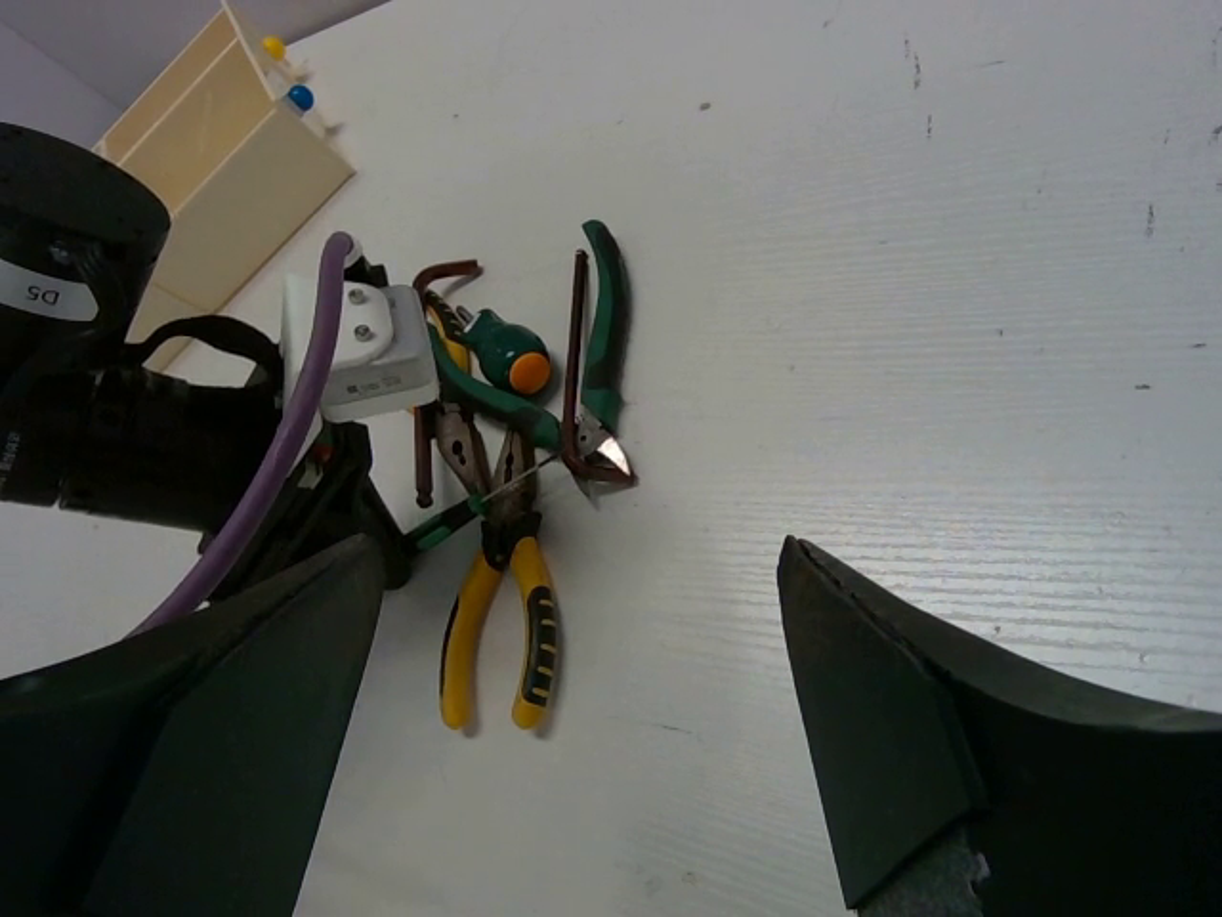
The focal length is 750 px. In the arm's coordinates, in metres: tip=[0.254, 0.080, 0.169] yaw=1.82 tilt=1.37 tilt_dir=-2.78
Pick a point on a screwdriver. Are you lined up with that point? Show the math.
Screwdriver: pixel (510, 354)
Where the gripper would land if lowered straight down: (801, 681)
Offset right in the image ≈ -0.118 m
Offset up in the image ≈ 0.160 m
Image right, in the arm's axes = (cos(yaw), sin(yaw)) = (cos(1.82), sin(1.82)) = (-0.247, 0.969)
Image up, in the arm's axes = (-sin(yaw), cos(yaw)) = (-0.969, -0.247)
Move = offset right × image right + offset up × image up = -0.118 × (-0.247, 0.969) + 0.160 × (-0.969, -0.247) = (-0.126, -0.154) m
Goal = tip + move = (0.254, 0.080) + (-0.126, -0.154) = (0.128, -0.074) m
Length of the move = √((-0.126)² + (-0.154)²) = 0.199 m
Lined up (within 0.02 m)? 0.199 ≥ 0.02, so no
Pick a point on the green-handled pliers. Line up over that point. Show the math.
Green-handled pliers: pixel (600, 449)
Where the gripper would land if lowered straight down: (801, 681)
Offset right in the image ≈ -0.077 m
Offset up in the image ≈ 0.106 m
Image right, in the arm's axes = (cos(yaw), sin(yaw)) = (cos(1.82), sin(1.82)) = (-0.247, 0.969)
Image up, in the arm's axes = (-sin(yaw), cos(yaw)) = (-0.969, -0.247)
Move = offset right × image right + offset up × image up = -0.077 × (-0.247, 0.969) + 0.106 × (-0.969, -0.247) = (-0.084, -0.101) m
Goal = tip + move = (0.254, 0.080) + (-0.084, -0.101) = (0.170, -0.021) m
Length of the move = √((-0.084)² + (-0.101)²) = 0.131 m
Lined up already (within 0.02 m)? 0.131 ≥ 0.02, so no
